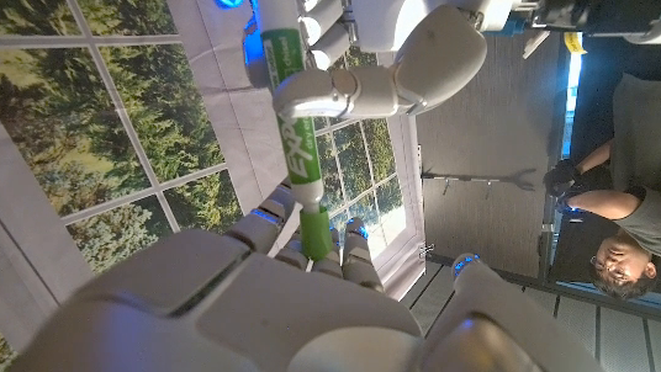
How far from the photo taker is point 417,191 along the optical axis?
104.5cm

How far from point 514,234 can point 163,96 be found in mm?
2134

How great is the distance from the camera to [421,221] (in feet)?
3.53

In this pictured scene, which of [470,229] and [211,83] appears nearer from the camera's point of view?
[211,83]

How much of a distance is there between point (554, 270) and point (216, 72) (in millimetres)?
2196

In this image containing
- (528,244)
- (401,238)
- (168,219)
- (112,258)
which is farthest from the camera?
(528,244)

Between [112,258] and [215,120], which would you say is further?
[215,120]

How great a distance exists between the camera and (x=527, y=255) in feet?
5.95

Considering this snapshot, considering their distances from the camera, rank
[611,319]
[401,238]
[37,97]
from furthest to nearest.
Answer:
1. [611,319]
2. [401,238]
3. [37,97]

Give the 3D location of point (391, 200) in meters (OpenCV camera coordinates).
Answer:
(0.214, 0.048, 0.935)

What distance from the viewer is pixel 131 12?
1.489ft

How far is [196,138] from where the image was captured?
0.52m

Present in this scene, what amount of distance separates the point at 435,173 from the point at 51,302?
2163mm

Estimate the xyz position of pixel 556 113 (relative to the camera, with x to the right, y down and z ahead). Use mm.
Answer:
(1259, -368, 1454)

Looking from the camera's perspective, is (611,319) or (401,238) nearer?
(401,238)

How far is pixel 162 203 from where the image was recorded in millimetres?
482

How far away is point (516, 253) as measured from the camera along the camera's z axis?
187.2cm

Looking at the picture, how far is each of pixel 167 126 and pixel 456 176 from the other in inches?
77.77

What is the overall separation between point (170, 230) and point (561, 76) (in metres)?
1.85

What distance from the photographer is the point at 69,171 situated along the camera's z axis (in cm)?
40.9

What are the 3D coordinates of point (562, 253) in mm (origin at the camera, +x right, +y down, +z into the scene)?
(1509, 402, 1630)

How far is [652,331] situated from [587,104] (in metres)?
1.18

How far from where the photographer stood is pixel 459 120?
187.9 centimetres
